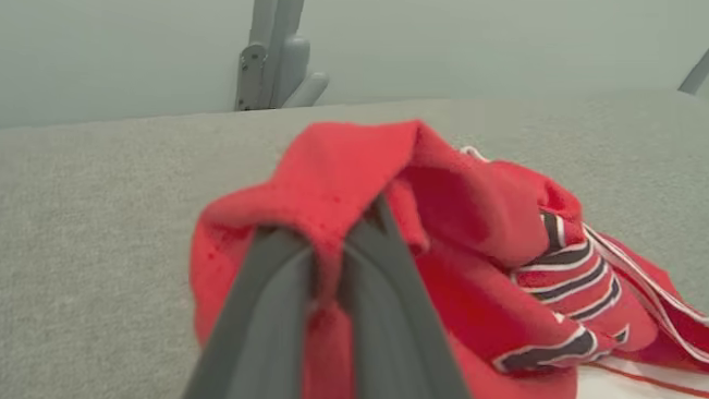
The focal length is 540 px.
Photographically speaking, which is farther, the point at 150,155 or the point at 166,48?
the point at 166,48

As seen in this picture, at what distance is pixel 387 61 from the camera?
2.667 feet

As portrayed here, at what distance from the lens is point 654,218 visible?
0.424 meters

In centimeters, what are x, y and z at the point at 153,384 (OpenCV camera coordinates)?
(-9.1, 8.3, 24.4)

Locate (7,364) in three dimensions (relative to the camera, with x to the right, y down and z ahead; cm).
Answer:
(-15.3, 7.4, 23.2)

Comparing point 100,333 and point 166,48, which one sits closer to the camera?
point 100,333

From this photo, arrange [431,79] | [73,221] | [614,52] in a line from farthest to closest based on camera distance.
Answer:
1. [614,52]
2. [431,79]
3. [73,221]

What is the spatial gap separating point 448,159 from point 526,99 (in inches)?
17.20

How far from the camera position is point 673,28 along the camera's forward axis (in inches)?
40.47

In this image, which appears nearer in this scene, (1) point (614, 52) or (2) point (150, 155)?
(2) point (150, 155)

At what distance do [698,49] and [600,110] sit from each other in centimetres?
76.9

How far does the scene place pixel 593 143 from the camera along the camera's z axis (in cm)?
48.4

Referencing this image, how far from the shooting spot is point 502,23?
0.843m

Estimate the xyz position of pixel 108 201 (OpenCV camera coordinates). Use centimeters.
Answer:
(-14.5, 0.1, 30.7)

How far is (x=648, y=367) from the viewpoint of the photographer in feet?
1.002

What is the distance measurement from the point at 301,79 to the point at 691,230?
1.662 ft

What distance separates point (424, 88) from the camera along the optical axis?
2.913ft

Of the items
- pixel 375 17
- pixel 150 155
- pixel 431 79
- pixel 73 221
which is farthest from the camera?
pixel 431 79

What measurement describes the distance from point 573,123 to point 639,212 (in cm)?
11.4

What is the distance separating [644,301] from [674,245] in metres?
0.142

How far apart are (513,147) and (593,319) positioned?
0.233 m

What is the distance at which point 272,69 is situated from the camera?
72.2 centimetres

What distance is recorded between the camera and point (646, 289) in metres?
0.292
